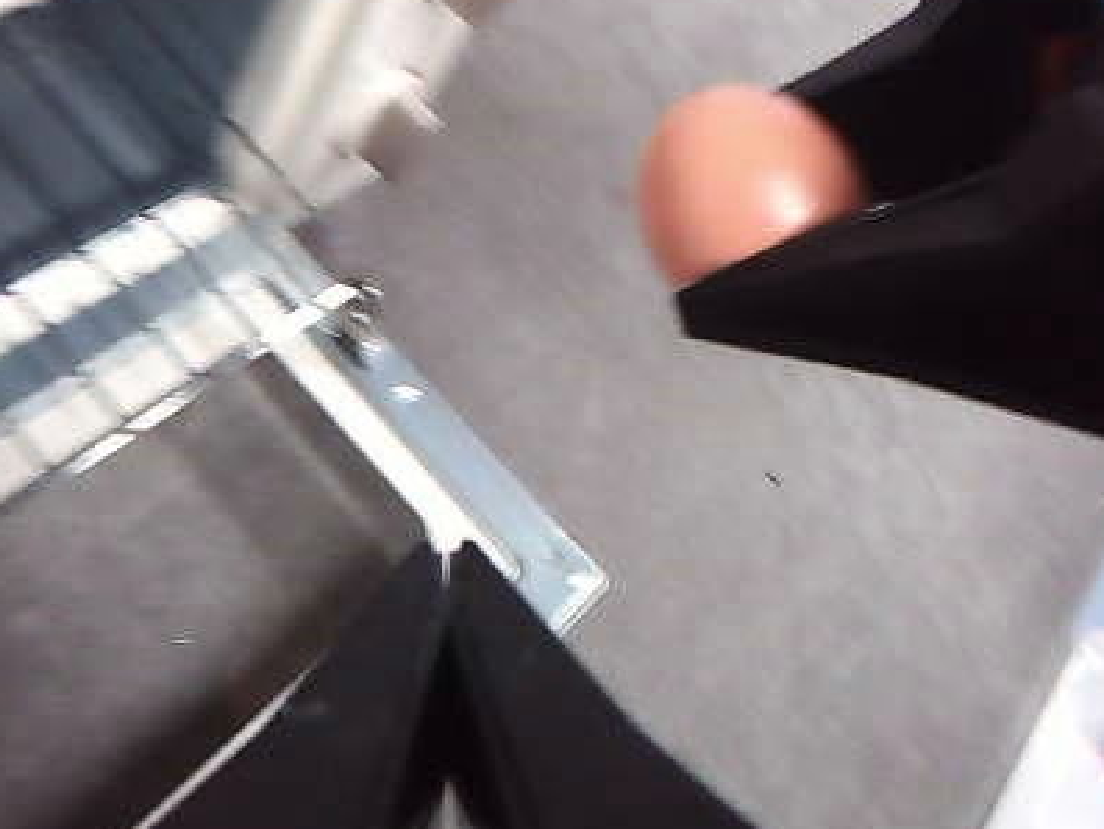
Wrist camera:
Grasp planning: width of the egg?
A: 79 millimetres
B: 165 millimetres
C: 18 millimetres
D: 38 millimetres
=> D
What's the z-distance of the egg from the camera?
A: 228 millimetres
B: 475 millimetres
C: 329 millimetres
=> A
